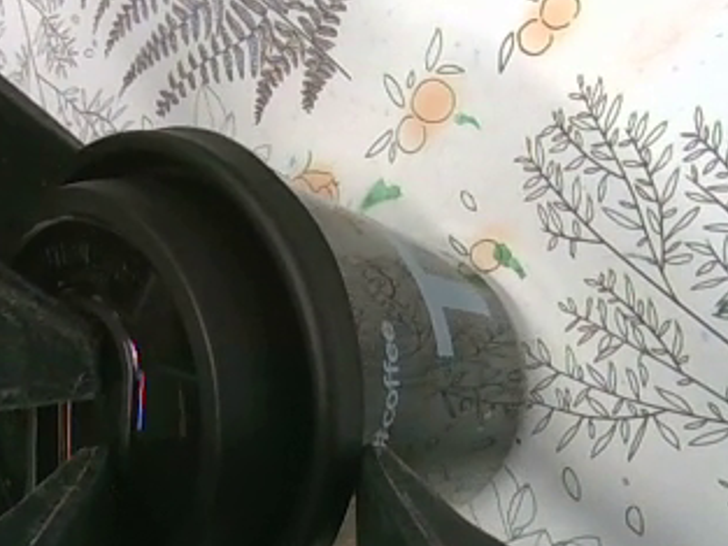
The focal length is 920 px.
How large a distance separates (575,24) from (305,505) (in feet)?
0.46

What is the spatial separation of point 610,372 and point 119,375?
116mm

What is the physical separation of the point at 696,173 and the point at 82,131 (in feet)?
0.70

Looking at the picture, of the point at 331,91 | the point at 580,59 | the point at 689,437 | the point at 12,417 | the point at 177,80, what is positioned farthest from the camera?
the point at 177,80

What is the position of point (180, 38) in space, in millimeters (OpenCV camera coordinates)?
(-60, -76, 300)

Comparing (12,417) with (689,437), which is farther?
(689,437)

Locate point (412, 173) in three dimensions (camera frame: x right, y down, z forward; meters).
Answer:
(0.012, -0.025, 0.242)

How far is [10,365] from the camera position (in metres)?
0.14

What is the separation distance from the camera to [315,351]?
131 millimetres

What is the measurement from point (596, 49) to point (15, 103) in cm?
12.8

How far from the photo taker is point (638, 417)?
203 millimetres

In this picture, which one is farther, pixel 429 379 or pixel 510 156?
pixel 510 156

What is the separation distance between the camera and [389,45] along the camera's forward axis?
251mm

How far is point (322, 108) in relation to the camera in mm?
262

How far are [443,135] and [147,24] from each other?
12.7cm

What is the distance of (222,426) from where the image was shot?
12.4cm

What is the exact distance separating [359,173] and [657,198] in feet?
0.26

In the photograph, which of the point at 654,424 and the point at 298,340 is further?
the point at 654,424

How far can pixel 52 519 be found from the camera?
0.10m

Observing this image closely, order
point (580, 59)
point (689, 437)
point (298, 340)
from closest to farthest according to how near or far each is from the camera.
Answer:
point (298, 340), point (689, 437), point (580, 59)

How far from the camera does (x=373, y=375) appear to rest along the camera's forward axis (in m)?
0.15

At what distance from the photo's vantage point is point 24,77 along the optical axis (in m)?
0.35

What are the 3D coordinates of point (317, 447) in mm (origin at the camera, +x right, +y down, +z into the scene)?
(-7, 25, 130)
